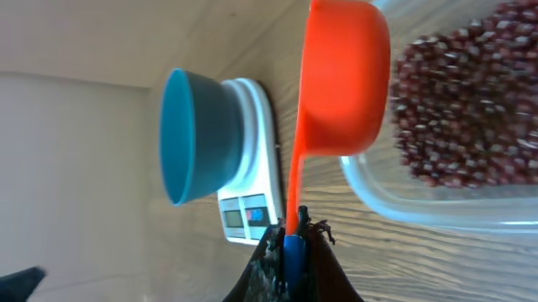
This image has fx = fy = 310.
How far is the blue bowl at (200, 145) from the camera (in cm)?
34.8
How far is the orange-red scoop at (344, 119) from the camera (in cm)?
10.8
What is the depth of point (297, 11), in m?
0.36
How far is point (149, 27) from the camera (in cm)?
67.5
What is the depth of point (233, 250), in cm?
47.5
